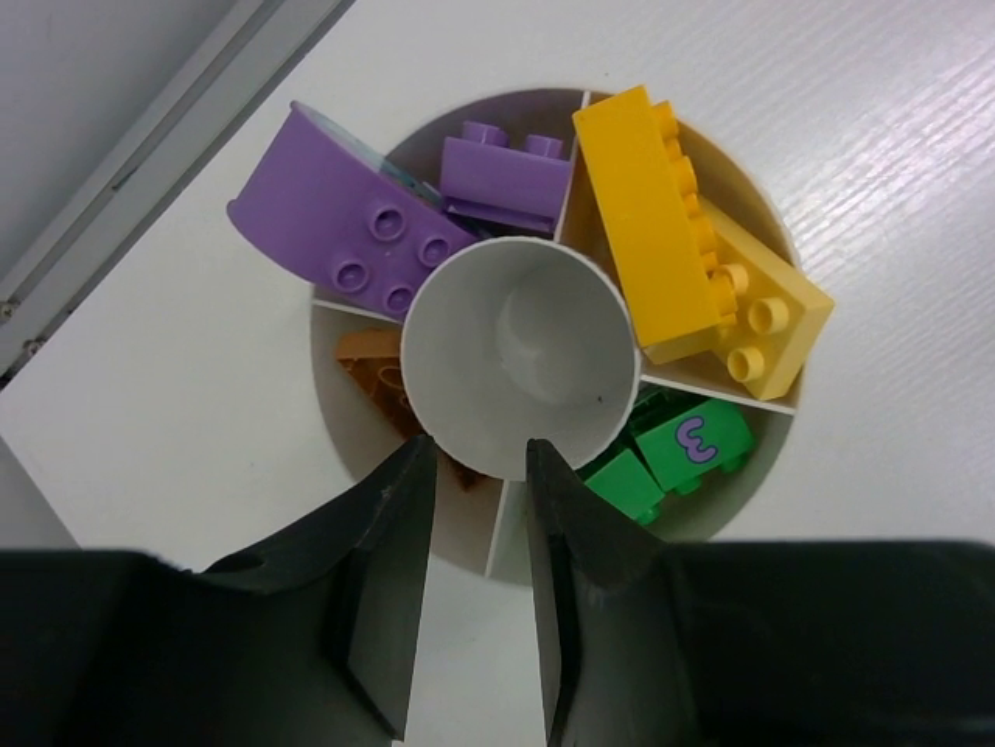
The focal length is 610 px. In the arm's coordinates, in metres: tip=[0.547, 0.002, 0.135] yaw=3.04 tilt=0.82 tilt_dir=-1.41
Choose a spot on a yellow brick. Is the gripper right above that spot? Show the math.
Yellow brick: at (661, 240)
Going straight down, the gripper lands at: (505, 429)
Error right in the image ~ 0.043 m
Error up in the image ~ 0.051 m
Image right, in the arm's axes = (cos(yaw), sin(yaw)) = (cos(3.04), sin(3.04)) = (-0.995, 0.101)
Image up, in the arm's axes = (-sin(yaw), cos(yaw)) = (-0.101, -0.995)
Move = error right * image right + error up * image up = 0.043 * (-0.995, 0.101) + 0.051 * (-0.101, -0.995) = (-0.048, -0.046) m
New position = tip + move = (0.547, 0.002) + (-0.048, -0.046) = (0.499, -0.044) m
Length of the move = sqrt((-0.048)**2 + (-0.046)**2) = 0.066 m
Lined up (within 0.02 m)? 0.066 >= 0.02, so no
